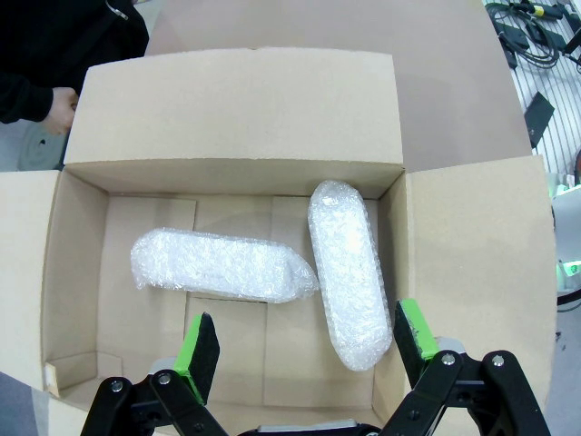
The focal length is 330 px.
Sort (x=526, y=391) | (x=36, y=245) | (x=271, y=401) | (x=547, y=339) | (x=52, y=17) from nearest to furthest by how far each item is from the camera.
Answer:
(x=526, y=391) < (x=547, y=339) < (x=36, y=245) < (x=271, y=401) < (x=52, y=17)

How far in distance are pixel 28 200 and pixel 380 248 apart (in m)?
0.399

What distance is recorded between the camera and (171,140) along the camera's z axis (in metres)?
0.285

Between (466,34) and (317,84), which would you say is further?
(466,34)

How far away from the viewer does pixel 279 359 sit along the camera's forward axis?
1.127 ft

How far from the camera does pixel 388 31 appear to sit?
431mm

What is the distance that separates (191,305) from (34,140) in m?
1.123

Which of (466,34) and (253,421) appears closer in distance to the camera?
(253,421)

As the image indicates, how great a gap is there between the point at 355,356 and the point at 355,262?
3.34 inches

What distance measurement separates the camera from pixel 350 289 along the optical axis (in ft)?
0.925

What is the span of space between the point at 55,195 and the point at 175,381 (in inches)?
11.76

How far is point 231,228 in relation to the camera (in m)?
0.374

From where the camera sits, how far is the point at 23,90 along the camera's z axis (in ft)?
1.190

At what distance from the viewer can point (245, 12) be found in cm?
44.2

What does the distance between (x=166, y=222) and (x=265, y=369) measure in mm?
206

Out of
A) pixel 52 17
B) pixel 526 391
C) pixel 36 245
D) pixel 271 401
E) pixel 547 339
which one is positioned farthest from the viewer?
pixel 52 17

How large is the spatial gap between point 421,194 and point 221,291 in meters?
0.198

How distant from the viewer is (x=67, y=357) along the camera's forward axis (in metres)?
0.290

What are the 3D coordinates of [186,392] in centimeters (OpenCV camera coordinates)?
(-2.9, 4.9, 8.2)

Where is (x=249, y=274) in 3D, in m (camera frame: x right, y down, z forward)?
(-0.035, 0.047, 0.286)

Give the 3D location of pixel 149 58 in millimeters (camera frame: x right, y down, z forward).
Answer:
(-150, -174, 300)

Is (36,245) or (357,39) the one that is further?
(357,39)

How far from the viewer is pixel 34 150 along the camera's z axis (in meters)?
0.948
